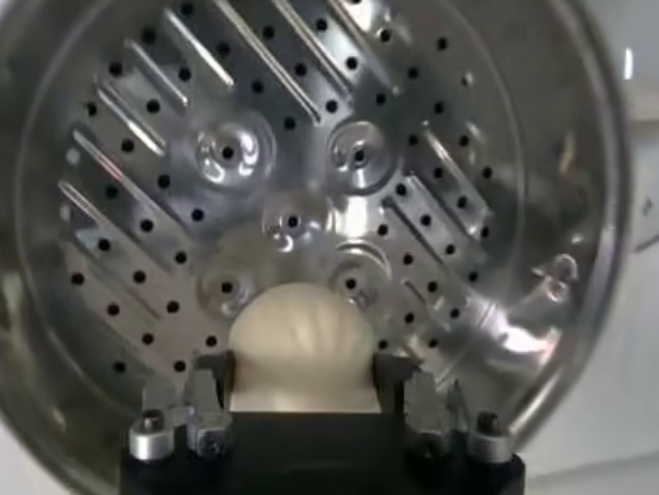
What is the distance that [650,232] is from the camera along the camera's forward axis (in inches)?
21.01

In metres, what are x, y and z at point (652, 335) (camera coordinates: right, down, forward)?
(0.338, 0.093, 0.571)

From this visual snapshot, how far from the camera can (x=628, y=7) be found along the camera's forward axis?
0.47m

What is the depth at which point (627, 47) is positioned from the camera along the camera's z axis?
1.566 feet

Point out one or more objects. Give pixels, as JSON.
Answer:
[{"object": "bun", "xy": [300, 349]}]

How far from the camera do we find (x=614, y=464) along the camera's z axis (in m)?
0.60

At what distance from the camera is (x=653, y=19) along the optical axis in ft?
1.57

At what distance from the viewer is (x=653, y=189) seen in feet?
1.71

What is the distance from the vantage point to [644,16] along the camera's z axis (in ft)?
1.56

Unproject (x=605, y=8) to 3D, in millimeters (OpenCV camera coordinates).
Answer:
(238, -207, 462)

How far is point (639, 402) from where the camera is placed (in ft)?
1.94
